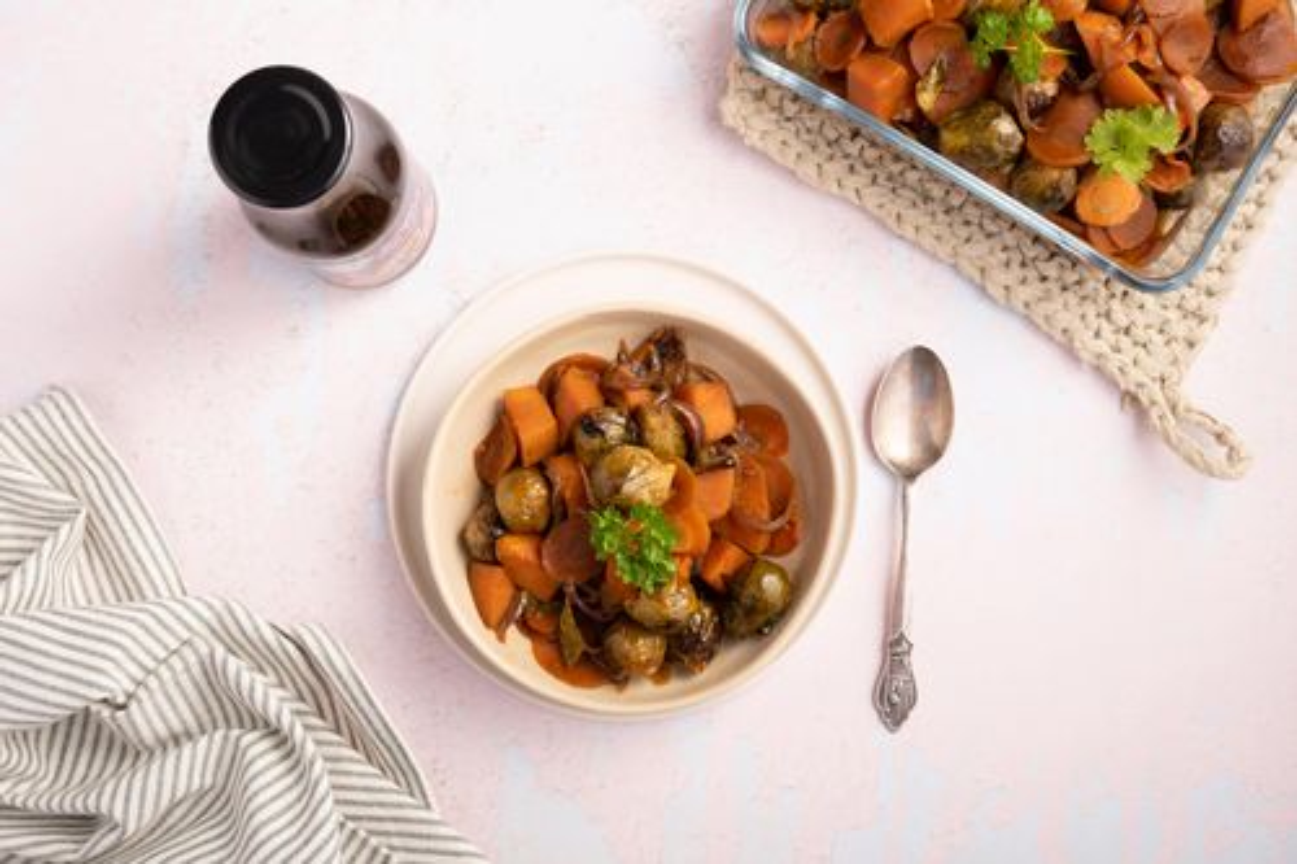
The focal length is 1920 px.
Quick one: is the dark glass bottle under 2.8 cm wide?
No.

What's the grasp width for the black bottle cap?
Just about 5.7 cm.

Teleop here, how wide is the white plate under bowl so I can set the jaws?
Close to 20.5 cm.

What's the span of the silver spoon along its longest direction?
Roughly 18.3 cm at its longest.

